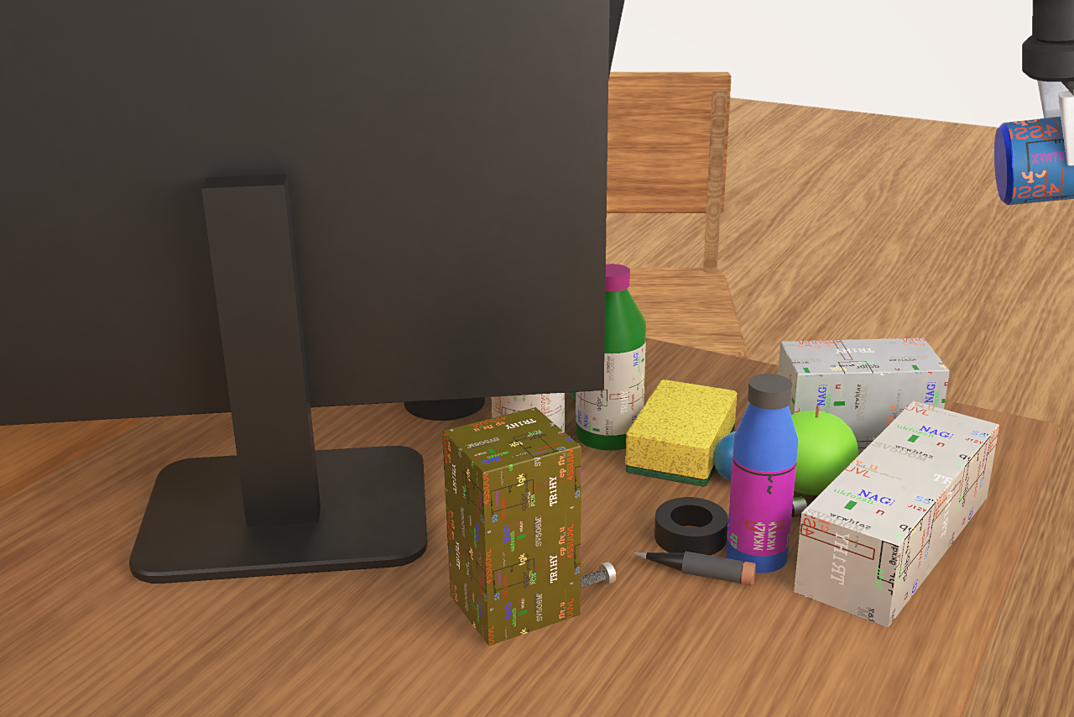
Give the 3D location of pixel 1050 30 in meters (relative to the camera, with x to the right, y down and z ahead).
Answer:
(0.432, -0.275, 1.032)

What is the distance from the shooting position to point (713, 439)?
1006 mm

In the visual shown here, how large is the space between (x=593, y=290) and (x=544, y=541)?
0.205 m

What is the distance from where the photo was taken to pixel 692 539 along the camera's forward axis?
910 mm

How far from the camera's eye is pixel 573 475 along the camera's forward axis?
2.638 feet

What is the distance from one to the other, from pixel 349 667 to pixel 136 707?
13.5 centimetres

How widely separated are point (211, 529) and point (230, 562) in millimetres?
50

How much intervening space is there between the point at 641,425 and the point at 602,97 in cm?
29.3

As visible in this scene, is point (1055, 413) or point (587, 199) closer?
point (587, 199)

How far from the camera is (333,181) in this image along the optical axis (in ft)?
2.828

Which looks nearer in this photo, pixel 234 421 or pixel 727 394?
pixel 234 421

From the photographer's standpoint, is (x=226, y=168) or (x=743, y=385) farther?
(x=743, y=385)

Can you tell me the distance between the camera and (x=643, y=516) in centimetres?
96.9

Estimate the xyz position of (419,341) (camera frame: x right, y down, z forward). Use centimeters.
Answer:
(-8.8, -1.3, 92.1)

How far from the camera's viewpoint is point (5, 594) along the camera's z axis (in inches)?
34.86

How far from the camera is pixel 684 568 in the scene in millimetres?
891

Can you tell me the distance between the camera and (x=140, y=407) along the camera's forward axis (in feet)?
3.018
